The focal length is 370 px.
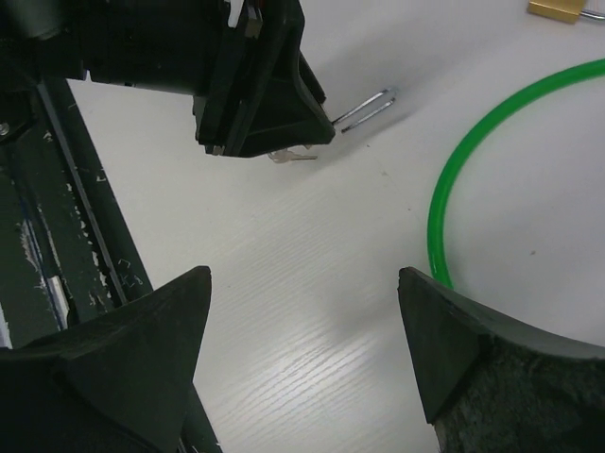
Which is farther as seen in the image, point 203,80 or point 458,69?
point 458,69

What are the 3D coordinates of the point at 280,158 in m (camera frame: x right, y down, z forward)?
(-0.023, -0.065, 0.330)

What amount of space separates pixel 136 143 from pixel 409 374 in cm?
34.6

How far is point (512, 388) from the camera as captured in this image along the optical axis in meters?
0.067

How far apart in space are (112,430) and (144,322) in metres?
0.024

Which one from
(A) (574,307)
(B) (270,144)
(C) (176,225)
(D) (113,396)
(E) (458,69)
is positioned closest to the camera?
(D) (113,396)

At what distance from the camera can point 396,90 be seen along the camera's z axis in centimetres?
33.1

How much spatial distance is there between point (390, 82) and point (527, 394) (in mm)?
319

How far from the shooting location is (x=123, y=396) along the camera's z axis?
79 mm

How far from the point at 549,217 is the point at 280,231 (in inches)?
8.48

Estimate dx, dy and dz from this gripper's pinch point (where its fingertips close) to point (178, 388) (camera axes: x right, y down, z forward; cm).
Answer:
(-3.8, 2.9, -3.8)

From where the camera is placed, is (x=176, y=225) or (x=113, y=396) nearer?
(x=113, y=396)

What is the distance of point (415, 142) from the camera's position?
31.7cm

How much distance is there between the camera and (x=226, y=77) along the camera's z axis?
0.584 feet

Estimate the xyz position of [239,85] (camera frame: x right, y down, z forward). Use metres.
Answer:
(-0.034, -0.074, 0.187)

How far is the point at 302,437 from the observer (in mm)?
291

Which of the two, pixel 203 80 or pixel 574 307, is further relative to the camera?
pixel 574 307

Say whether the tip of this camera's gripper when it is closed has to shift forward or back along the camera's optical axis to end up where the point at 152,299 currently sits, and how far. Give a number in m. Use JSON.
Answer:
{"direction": "back", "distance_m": 0.043}

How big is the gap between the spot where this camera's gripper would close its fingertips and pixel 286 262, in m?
0.175

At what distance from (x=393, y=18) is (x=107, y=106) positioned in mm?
319

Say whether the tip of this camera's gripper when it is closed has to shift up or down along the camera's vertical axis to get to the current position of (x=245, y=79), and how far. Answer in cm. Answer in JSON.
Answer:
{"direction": "up", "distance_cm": 9.5}

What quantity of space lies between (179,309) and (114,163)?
1.114 feet

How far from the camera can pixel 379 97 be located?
33.4 centimetres

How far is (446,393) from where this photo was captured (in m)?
0.098

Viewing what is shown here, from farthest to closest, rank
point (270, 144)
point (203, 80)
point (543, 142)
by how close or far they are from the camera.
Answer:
point (543, 142)
point (270, 144)
point (203, 80)

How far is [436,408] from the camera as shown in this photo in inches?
4.16

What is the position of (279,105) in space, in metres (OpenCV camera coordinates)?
(-0.015, -0.071, 0.210)
